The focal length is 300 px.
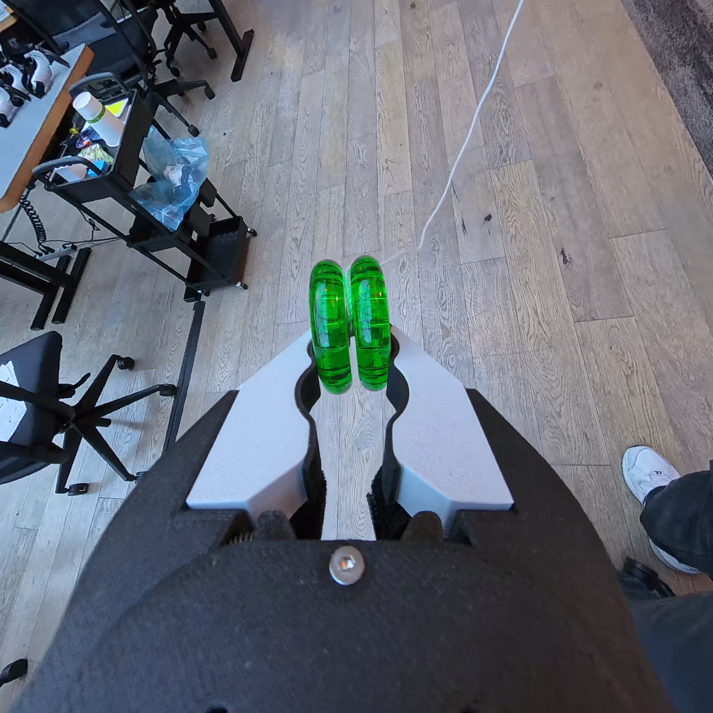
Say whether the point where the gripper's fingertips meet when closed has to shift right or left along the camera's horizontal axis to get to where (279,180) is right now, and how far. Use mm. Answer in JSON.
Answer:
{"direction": "left", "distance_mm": 439}

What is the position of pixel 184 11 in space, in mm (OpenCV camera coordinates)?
(-1705, -3412, 2957)

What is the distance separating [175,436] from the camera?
52.86 inches

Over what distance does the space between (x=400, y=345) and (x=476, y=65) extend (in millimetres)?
2138

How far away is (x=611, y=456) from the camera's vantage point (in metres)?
0.86

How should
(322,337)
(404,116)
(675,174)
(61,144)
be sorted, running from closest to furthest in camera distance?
(322,337), (61,144), (675,174), (404,116)

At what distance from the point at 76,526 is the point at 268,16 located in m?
3.71

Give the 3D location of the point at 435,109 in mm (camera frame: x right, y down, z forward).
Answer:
(402, -1255, 1518)

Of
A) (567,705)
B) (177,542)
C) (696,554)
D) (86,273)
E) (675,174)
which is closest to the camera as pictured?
(567,705)

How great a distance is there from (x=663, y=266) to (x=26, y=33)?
12.506 ft

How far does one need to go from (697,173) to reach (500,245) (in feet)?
2.19

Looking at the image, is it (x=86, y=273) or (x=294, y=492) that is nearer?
(x=294, y=492)

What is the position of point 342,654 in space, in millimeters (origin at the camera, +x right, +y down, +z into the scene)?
(-2, 41, 41)

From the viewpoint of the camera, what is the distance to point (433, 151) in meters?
1.43

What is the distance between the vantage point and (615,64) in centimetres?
128.6

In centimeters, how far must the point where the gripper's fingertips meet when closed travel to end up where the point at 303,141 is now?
205.8

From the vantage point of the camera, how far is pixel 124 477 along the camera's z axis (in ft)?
4.03

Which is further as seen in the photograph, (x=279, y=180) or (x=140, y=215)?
(x=279, y=180)

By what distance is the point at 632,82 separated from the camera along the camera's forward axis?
1.23 meters

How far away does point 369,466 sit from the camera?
105.1cm

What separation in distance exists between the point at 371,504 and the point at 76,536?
136.2 cm

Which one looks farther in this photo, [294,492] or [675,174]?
[675,174]

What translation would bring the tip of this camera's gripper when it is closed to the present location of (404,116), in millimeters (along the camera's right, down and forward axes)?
(253, -1244, 1418)

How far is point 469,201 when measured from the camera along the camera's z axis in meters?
1.28

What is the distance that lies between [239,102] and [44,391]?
2.23 m

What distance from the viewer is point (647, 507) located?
703 millimetres

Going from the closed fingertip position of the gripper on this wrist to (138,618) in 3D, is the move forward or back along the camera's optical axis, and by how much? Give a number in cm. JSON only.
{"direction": "back", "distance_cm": 10.8}
